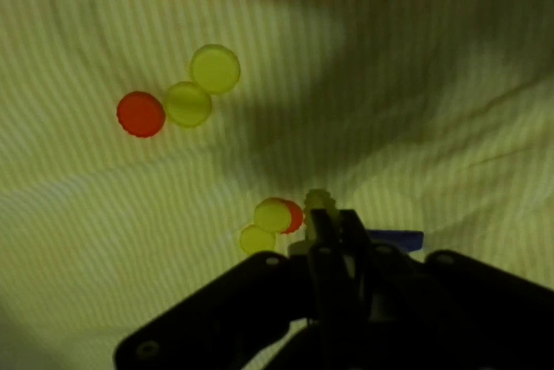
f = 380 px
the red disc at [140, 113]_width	3.3 centimeters
